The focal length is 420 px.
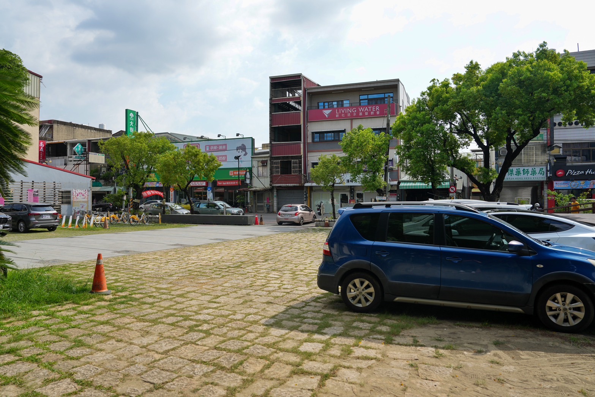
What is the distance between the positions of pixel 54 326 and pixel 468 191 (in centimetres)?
4407

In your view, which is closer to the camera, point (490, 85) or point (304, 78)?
point (490, 85)

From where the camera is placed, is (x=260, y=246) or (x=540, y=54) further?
(x=540, y=54)

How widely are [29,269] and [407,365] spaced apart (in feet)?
26.2

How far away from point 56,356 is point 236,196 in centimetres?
4759

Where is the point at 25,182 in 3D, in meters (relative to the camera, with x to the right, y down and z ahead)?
(-18.44, -1.05, 28.25)

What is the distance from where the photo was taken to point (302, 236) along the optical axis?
63.5 feet

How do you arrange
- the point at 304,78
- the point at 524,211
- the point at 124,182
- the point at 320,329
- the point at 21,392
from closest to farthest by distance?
the point at 21,392 → the point at 320,329 → the point at 524,211 → the point at 124,182 → the point at 304,78

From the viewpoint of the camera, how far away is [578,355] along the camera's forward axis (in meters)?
4.58

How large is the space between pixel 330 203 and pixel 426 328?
3970 cm

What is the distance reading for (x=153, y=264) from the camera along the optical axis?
10883mm

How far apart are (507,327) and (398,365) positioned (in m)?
2.16

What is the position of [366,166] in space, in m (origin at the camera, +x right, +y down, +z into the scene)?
(5.13, -2.36, 30.80)

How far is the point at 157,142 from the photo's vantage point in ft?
122

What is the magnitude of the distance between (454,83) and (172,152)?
21.8m

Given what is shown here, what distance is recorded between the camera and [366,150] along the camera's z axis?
29781mm

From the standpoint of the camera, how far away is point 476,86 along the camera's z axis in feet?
73.2

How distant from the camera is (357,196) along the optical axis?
44594mm

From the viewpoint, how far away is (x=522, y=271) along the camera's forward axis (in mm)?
5430

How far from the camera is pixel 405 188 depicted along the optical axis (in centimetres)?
4116

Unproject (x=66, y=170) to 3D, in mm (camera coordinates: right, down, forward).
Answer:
(-17034, -2042, 30719)

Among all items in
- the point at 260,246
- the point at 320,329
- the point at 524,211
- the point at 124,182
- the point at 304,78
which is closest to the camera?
the point at 320,329

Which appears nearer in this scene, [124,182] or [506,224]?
[506,224]
